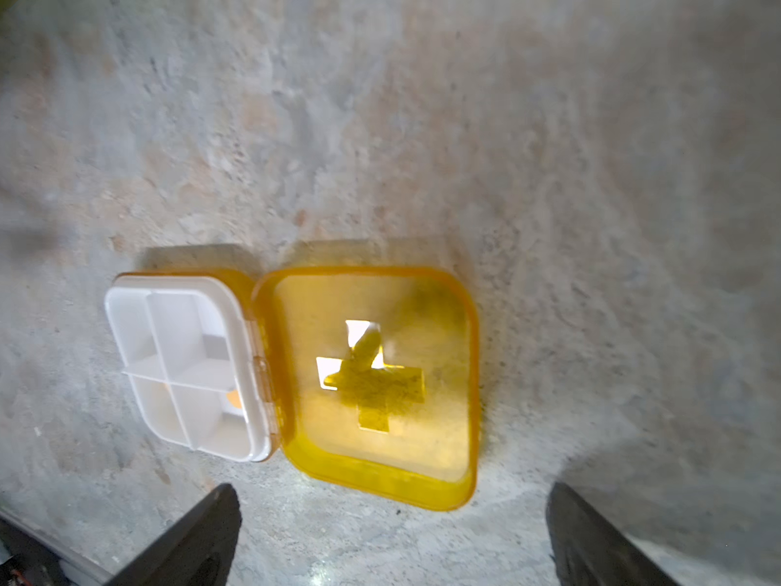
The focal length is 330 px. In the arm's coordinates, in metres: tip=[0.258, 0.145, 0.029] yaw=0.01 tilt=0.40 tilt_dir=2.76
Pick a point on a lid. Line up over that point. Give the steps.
Lid: pixel (370, 336)
Going straight down, the gripper lands at: (410, 449)
Offset right in the picture ≈ -0.015 m
Offset up in the picture ≈ 0.037 m
Picture right, in the arm's axes = (cos(yaw), sin(yaw)) = (cos(0.01), sin(0.01)) = (1.000, 0.010)
Picture up, in the arm's axes = (-sin(yaw), cos(yaw)) = (-0.010, 1.000)
Move = offset right * picture right + offset up * picture up = -0.015 * (1.000, 0.010) + 0.037 * (-0.010, 1.000) = (-0.015, 0.037) m
Target = tip + move = (0.258, 0.145) + (-0.015, 0.037) = (0.243, 0.182) m
Distance to move = sqrt((-0.015)^2 + 0.037^2) = 0.040 m
Lined up before moving (within 0.02 m)? 0.040 >= 0.02, so no
